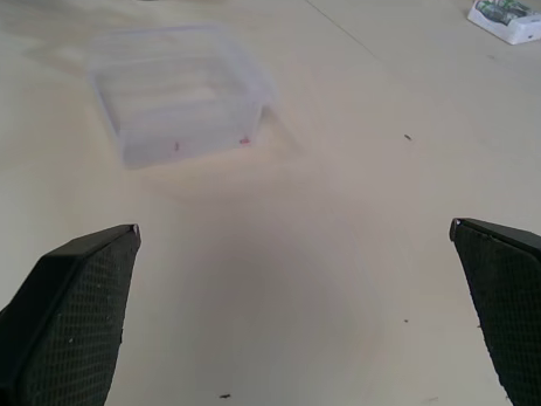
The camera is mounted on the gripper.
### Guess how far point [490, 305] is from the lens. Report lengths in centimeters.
8.8

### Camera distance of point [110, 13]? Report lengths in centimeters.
41.6

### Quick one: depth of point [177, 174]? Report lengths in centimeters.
28.5

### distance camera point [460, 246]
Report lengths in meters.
0.101

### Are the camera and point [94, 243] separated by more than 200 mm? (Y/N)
N.

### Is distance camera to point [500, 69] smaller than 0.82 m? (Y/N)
Y.

